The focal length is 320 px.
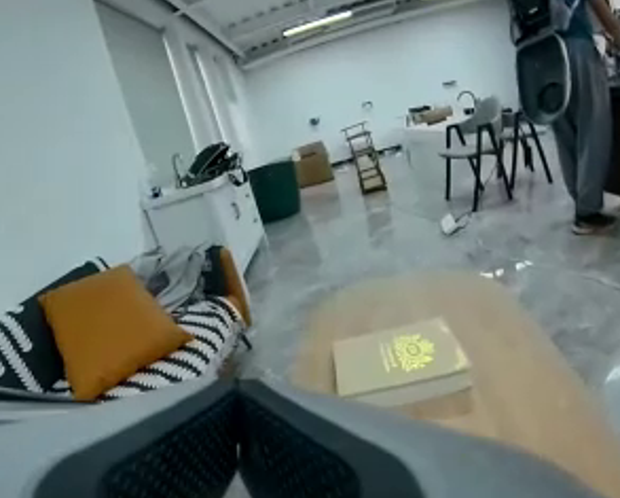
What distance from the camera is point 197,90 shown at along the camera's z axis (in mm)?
3220

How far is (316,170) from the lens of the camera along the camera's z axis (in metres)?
4.804

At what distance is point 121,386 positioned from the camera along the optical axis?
0.763 meters

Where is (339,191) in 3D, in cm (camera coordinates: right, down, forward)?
(39.5, -73.5, 415.8)

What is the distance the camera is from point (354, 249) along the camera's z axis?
234.0 centimetres

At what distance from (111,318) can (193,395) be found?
97.6 centimetres

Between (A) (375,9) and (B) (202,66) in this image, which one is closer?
(B) (202,66)

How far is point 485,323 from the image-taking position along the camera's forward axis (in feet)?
2.062

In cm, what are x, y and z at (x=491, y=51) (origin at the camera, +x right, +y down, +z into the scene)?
(323.6, -321.7, 469.1)

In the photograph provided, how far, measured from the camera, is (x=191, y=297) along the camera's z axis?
3.915ft

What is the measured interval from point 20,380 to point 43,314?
0.253 meters

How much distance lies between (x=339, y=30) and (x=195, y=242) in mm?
4601

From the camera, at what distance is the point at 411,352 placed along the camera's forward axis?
1.805 feet

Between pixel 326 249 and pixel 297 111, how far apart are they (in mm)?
3413

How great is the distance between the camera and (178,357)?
88.4 cm

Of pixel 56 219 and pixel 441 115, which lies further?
pixel 441 115

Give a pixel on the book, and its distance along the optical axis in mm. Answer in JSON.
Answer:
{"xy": [400, 359], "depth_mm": 543}

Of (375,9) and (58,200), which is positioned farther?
(375,9)
